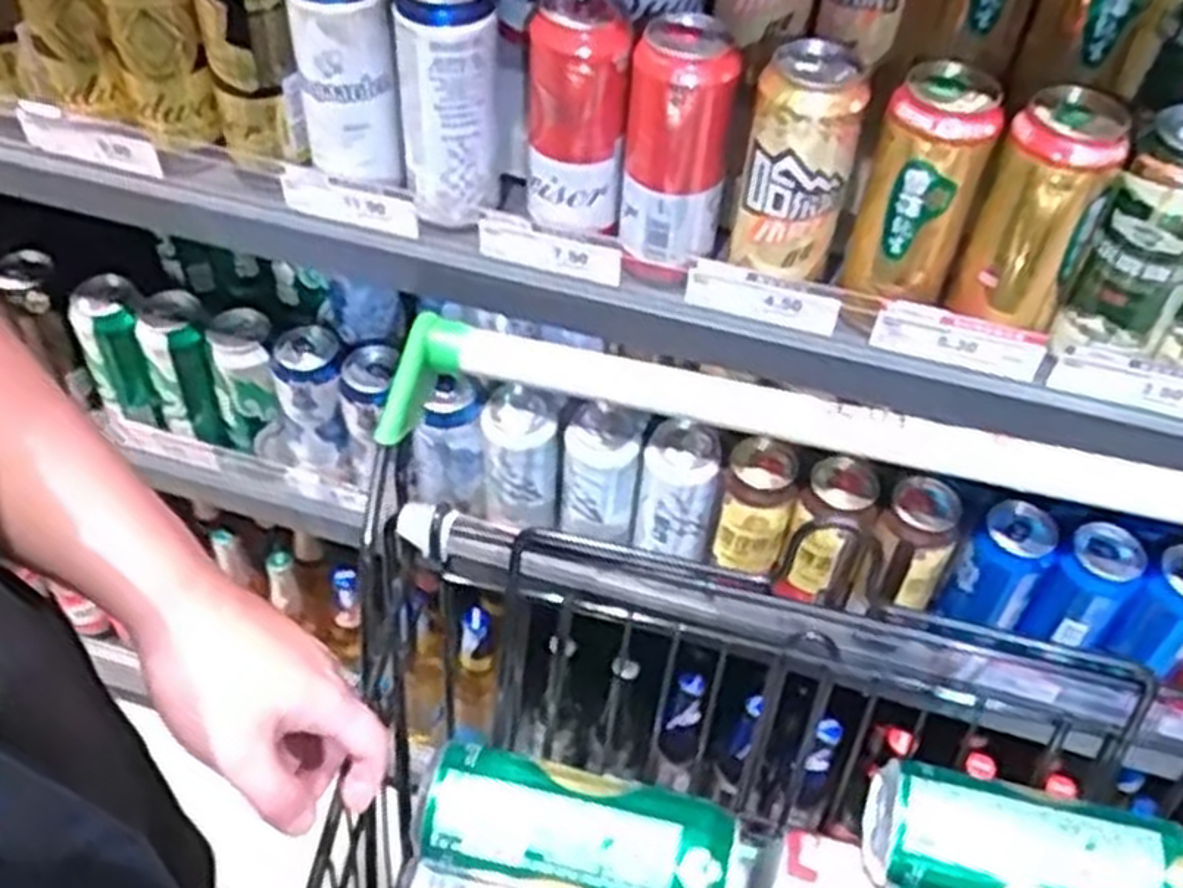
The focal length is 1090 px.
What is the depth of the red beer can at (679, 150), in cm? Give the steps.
Edge pixels: (695, 12), (653, 283)
Physical size ~ 17.8 cm
Size in the image = sqrt((695 - 653)**2 + (283 - 12)**2) = 274 px
Distance = focal length * physical size / size in the image = 1090 * 17.8 / 274 = 70.8 cm
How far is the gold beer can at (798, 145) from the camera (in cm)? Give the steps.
Edge pixels: (825, 39), (770, 276)
Physical size ~ 15.3 cm
Size in the image = sqrt((825 - 770)**2 + (276 - 39)**2) = 243 px
Distance = focal length * physical size / size in the image = 1090 * 15.3 / 243 = 68.6 cm
